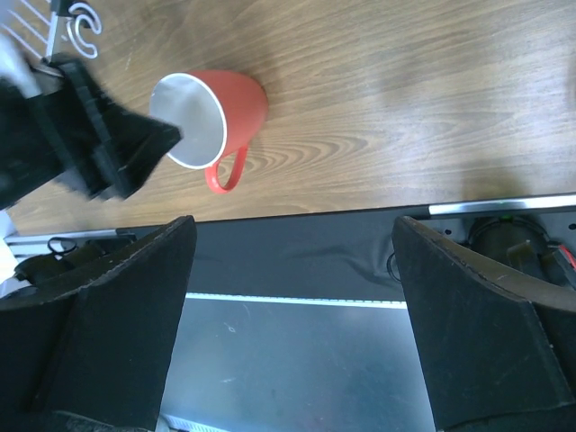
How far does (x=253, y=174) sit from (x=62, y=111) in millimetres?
219

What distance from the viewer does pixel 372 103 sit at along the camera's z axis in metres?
0.341

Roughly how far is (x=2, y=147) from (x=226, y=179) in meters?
0.243

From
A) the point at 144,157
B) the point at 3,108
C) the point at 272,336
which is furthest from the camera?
the point at 272,336

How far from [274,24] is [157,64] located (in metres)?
0.158

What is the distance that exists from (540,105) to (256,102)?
25.4cm

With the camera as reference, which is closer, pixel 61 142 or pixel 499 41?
pixel 61 142

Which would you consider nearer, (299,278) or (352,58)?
(352,58)

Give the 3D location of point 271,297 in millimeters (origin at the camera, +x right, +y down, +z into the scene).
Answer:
(-27, 101, 453)

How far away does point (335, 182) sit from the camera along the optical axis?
1.244 ft

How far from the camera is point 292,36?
0.351 m

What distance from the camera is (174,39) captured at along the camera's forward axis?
400 mm

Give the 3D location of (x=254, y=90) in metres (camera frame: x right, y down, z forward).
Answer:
(-0.039, -0.131, 0.357)

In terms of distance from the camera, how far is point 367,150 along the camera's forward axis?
0.356 m

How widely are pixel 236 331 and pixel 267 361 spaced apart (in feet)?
0.196

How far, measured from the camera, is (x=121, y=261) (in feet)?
0.313

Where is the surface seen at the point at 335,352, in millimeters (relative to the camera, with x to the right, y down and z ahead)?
(54, 167, 439)

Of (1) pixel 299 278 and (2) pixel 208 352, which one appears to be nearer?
(1) pixel 299 278

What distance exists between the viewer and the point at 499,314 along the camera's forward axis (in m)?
0.074

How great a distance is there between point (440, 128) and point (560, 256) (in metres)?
0.145

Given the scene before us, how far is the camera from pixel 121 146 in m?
0.244

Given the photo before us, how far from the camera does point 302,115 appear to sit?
1.215 ft

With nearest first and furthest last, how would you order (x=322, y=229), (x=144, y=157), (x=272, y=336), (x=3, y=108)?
1. (x=3, y=108)
2. (x=144, y=157)
3. (x=322, y=229)
4. (x=272, y=336)
